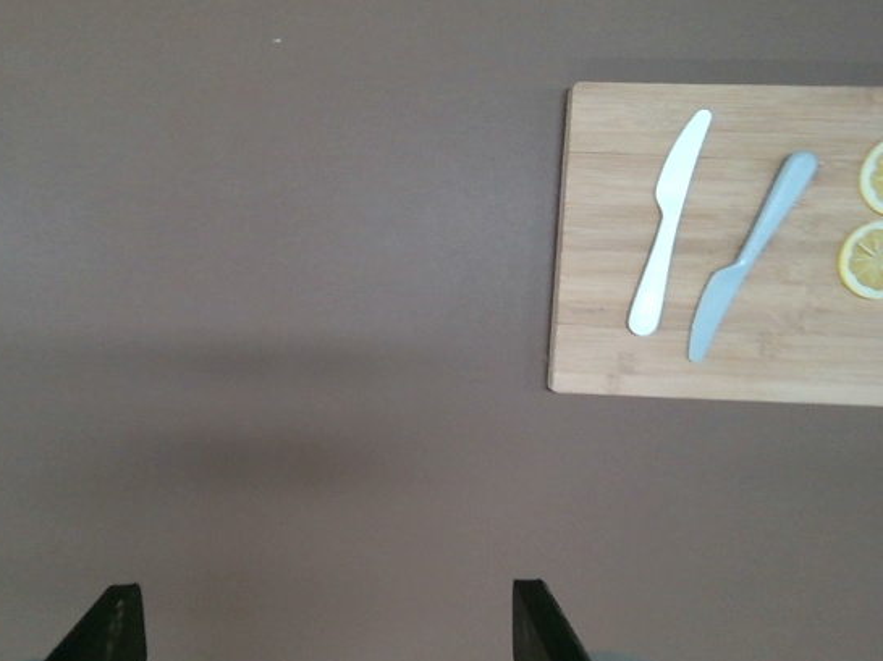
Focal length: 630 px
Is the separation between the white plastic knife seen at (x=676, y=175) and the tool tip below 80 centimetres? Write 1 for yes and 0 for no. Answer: 1
